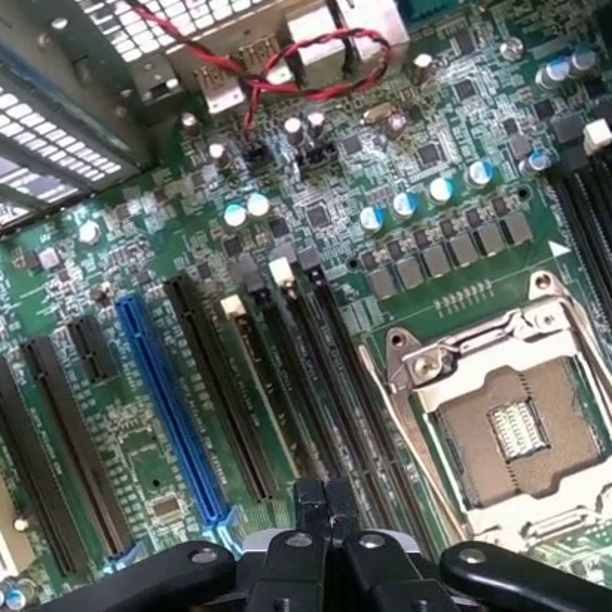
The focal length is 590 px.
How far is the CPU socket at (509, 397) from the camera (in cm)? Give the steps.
Physical size ≈ 8.2 cm
Opposite edges: (481, 324), (562, 533)
Apparent size = √((562 - 481)² + (533 - 324)²) = 224 px
Depth = focal length · physical size / apparent size = 590 · 8.2 / 224 = 21.6 cm
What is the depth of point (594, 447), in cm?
21.0
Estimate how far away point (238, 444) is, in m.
0.213
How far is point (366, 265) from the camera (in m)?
0.216
